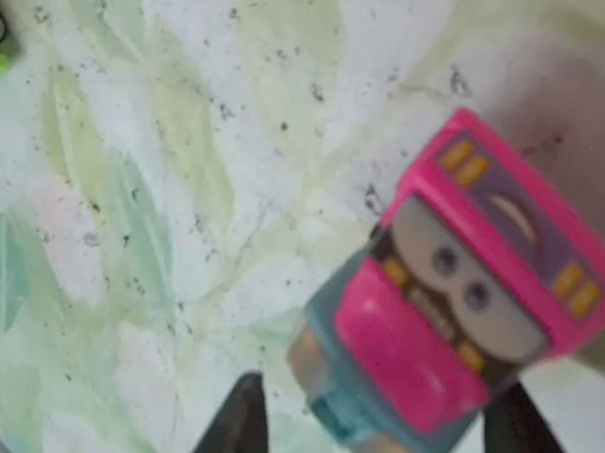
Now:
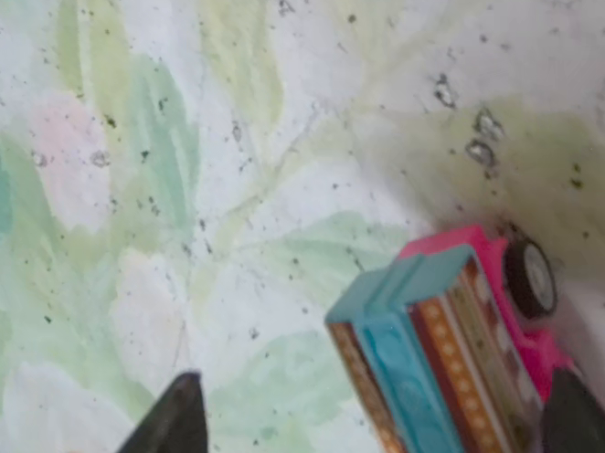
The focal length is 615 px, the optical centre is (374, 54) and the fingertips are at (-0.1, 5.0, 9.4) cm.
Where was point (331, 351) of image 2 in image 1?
[305, 430]
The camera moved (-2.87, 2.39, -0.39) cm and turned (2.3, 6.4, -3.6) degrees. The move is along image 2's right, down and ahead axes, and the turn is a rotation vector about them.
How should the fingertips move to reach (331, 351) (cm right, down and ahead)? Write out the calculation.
Same point in image 1: (305, 430)
Lens distortion: small
Corrected for the turn = (305, 430) rotated by (-2.3, -6.4, 3.6) degrees = (206, 466)
Disparity in x = 206 - 331 = -125 px
Pixels from centre = 206 - 374 = -168 px
Depth = (focal length · move right - pixels from centre · move ahead) / disparity = (615 · (-2.87) - (-168) · (-0.39)) / (-125) = (-1765.05 - 65.52) / (-125) = -1830.57 / (-125) = 14.6 cm
Right of the camera ≈ -1.0 cm
Down from the camera ≈ 6.6 cm
Offset = (right, down, depth) - fingertips = (-1.0, 6.6, 14.6) - (-0.1, 5.0, 9.4) = (-0.9, 1.6, 5.2) cm
Is that point where the fingertips would close? no
